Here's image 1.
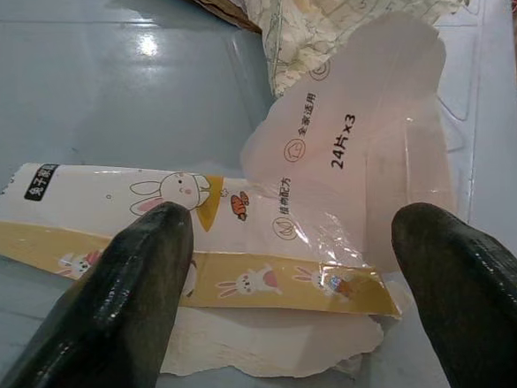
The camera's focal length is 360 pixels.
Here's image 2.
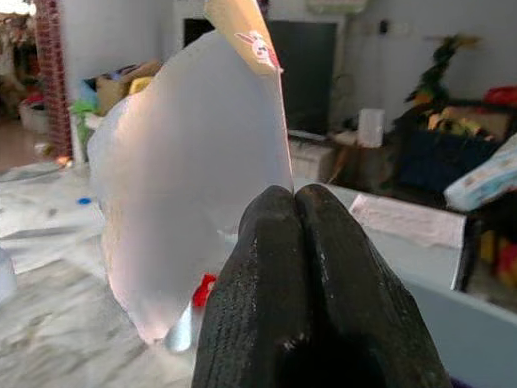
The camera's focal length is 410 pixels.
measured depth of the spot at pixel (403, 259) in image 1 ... 3.9 inches
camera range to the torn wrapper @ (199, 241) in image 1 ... 4.3 inches
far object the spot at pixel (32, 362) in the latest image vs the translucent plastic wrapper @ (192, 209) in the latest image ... the spot at pixel (32, 362) in the latest image
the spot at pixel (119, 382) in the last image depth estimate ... 46.3 inches
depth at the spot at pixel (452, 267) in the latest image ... 37.8 inches
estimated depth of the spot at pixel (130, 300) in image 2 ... 6.2 inches
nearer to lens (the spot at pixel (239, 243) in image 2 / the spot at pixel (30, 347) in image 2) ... the spot at pixel (239, 243) in image 2
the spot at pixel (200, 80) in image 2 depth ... 4.9 inches
